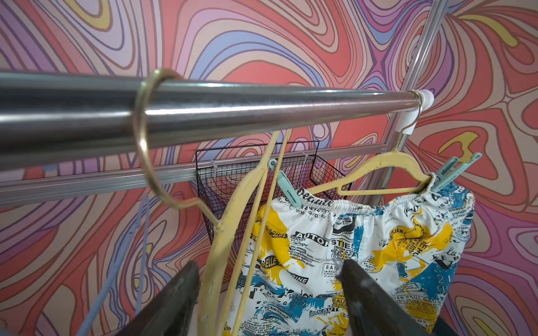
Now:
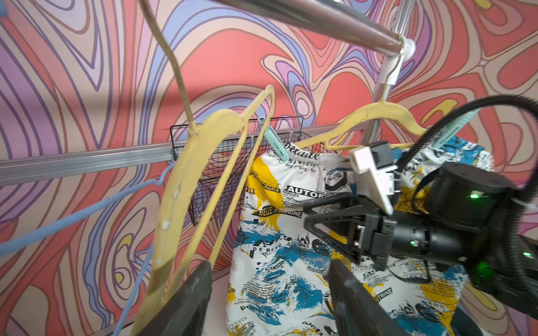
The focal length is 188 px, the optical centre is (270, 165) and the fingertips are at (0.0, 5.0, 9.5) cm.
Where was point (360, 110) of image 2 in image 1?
[375, 159]
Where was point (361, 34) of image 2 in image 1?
[375, 108]
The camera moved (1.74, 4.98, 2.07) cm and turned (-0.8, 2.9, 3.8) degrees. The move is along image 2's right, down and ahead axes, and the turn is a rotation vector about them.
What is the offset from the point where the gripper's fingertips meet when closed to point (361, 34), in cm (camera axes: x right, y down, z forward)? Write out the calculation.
Same point in image 1: (375, 108)
Lens distortion: small
With the camera's turn undone = (375, 108) rotated by (0.8, -2.9, -3.8) degrees = (359, 100)
Shift in y = 100 - 34 = 66 px
Pixels from centre = 100 - 165 = -65 px
Depth = (focal length · move down - pixels from centre · move ahead) / shift = (188 · 4.98 - (-65) · 2.07) / 66 = (936.24 - (-134.55)) / 66 = 1070.79 / 66 = 16.2 cm
Right of the camera ≈ 7.9 cm
Down from the camera ≈ -10.6 cm
Offset = (right, down, depth) - fingertips = (7.9, -10.6, 16.2) - (0.0, 5.0, 9.5) = (7.9, -15.6, 6.7) cm
Between the fingers? no
